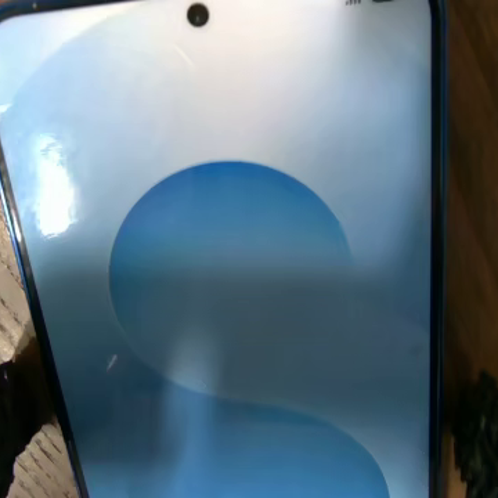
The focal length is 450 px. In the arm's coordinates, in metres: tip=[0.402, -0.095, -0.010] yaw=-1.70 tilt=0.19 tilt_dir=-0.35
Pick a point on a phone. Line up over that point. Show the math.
Phone: pixel (216, 129)
Where the gripper would land: (238, 408)
Offset right in the picture ≈ -0.004 m
Offset up in the picture ≈ 0.057 m
Picture right, in the arm's axes = (cos(yaw), sin(yaw)) = (cos(-1.70), sin(-1.70)) = (-0.129, -0.992)
Picture up, in the arm's axes = (-sin(yaw), cos(yaw)) = (0.992, -0.129)
Move = offset right * picture right + offset up * picture up = -0.004 * (-0.129, -0.992) + 0.057 * (0.992, -0.129) = (0.057, -0.003) m
New position = tip + move = (0.402, -0.095) + (0.057, -0.003) = (0.459, -0.098) m
Length of the move = sqrt(0.057^2 + (-0.003)^2) = 0.057 m
Lined up before the move (within 0.02 m)? 0.057 >= 0.02, so no
